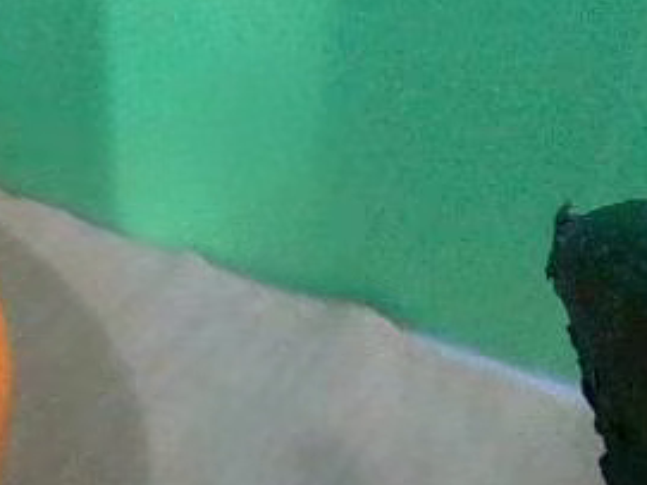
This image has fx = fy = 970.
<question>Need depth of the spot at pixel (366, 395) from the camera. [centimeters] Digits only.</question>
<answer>32.1</answer>
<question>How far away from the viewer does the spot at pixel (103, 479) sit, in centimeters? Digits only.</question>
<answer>28.9</answer>
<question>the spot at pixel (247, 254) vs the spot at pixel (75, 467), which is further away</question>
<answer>spot at pixel (247, 254)</answer>
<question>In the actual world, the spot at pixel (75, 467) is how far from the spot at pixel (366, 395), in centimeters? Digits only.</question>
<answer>9.5</answer>
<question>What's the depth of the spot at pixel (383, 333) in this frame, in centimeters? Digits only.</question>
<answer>34.2</answer>
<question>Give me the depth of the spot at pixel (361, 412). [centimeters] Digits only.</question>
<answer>31.6</answer>
